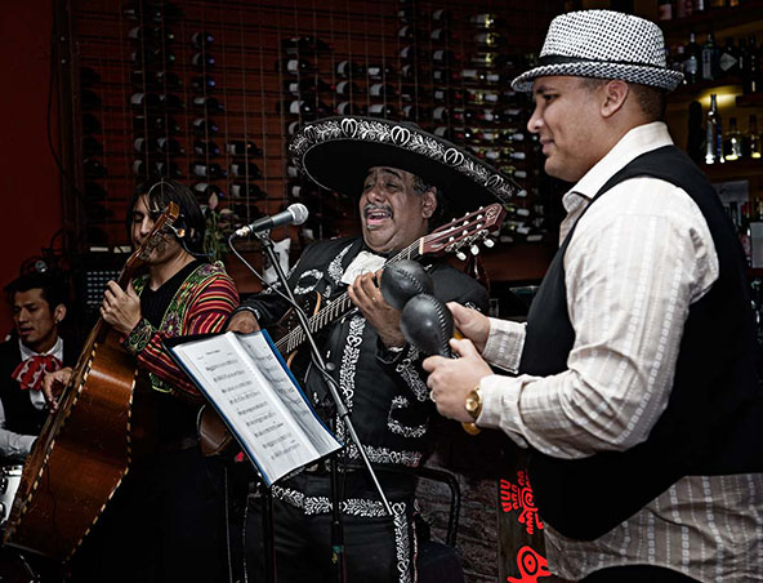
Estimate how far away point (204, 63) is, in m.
5.77
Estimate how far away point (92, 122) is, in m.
5.41
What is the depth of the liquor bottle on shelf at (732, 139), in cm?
571.9
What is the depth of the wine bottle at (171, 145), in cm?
559.4
